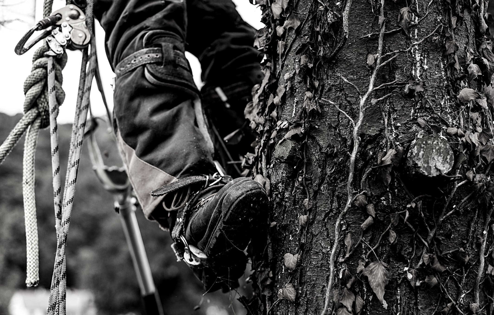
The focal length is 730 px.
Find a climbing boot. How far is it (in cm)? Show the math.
Position in the image: (214, 224)
Opposite edges: (209, 176), (224, 290)
Size in pixels = √((224 − 209)² + (290 − 176)²) = 115 px
Actual size ≈ 19.7 cm
Depth = focal length × actual size ÷ size in pixels = 730 × 19.7 ÷ 115 = 125.1 cm
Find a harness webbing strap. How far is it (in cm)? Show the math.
Position in the image: (147, 59)
Opposite edges: (116, 64), (183, 54)
Size in pixels = √((183 − 116)² + (64 − 54)²) = 68 px
Actual size ≈ 13.4 cm
Depth = focal length × actual size ÷ size in pixels = 730 × 13.4 ÷ 68 = 143.9 cm
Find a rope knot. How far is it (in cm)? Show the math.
Position in the image: (40, 85)
Opposite edges: (40, 126), (45, 42)
Size in pixels = √((45 − 40)² + (126 − 42)²) = 84 px
Actual size ≈ 16.2 cm
Depth = focal length × actual size ÷ size in pixels = 730 × 16.2 ÷ 84 = 140.8 cm
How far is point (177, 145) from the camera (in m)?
1.370
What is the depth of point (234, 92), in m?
1.738
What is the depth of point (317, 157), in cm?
118.6
